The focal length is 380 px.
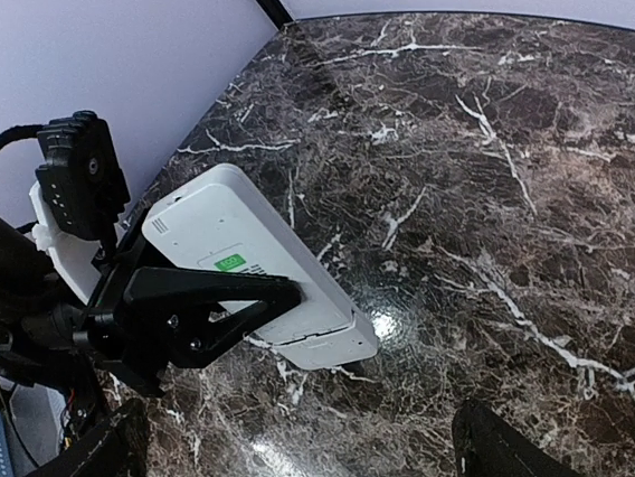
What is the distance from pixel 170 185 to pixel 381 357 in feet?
1.515

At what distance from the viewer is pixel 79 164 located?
0.137 meters

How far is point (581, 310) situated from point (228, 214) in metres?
0.245

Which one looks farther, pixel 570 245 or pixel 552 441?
pixel 570 245

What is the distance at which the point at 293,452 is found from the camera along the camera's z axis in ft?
0.923

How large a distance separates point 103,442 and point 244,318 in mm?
114

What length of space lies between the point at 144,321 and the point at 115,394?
34.8cm

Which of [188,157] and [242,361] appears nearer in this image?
[242,361]

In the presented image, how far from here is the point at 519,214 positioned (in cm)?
28.6

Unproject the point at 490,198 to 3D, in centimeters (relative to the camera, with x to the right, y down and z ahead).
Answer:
(14.9, -3.3, 30.6)

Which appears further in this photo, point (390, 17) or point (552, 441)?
point (390, 17)

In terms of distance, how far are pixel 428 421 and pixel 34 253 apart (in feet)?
0.942

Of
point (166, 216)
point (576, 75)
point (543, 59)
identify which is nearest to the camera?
point (166, 216)

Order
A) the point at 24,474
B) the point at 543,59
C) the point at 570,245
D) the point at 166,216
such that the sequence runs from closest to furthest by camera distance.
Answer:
the point at 166,216 → the point at 570,245 → the point at 543,59 → the point at 24,474

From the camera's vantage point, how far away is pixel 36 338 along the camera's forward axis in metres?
0.208

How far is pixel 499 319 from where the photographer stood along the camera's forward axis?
25.7 centimetres

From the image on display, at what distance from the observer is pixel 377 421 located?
0.866 ft

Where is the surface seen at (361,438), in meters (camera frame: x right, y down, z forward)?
(0.035, 0.151, 0.263)

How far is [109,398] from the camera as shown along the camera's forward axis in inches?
16.60

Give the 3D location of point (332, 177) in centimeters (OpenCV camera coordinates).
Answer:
(1.7, -6.6, 41.3)

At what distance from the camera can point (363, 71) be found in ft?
1.585

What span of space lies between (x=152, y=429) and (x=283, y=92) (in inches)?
19.54

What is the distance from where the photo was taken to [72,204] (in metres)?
0.141
